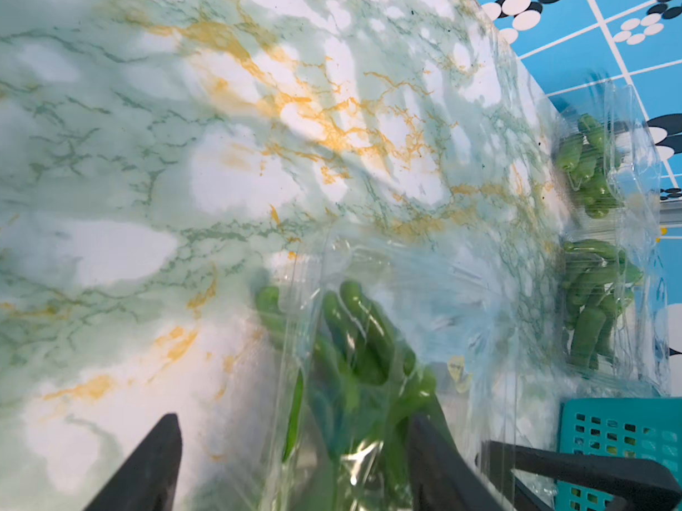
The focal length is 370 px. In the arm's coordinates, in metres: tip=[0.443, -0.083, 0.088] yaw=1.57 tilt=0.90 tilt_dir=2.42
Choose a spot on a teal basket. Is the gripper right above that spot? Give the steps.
Teal basket: pixel (671, 431)
Spot straight below the gripper: (168, 378)
Gap right in the picture ≈ 0.412 m
Gap up in the picture ≈ -0.086 m
Picture right, in the arm's axes = (cos(yaw), sin(yaw)) = (cos(1.57), sin(1.57)) = (0.001, 1.000)
Picture up, in the arm's axes = (-sin(yaw), cos(yaw)) = (-1.000, 0.001)
Move = gap right · picture right + gap up · picture up = 0.412 · (0.001, 1.000) + (-0.086) · (-1.000, 0.001) = (0.086, 0.412) m
New position = tip + move = (0.443, -0.083) + (0.086, 0.412) = (0.529, 0.329) m
Length of the move = √(0.086² + 0.412²) = 0.421 m
Lined up (within 0.02 m)? 0.421 ≥ 0.02, so no
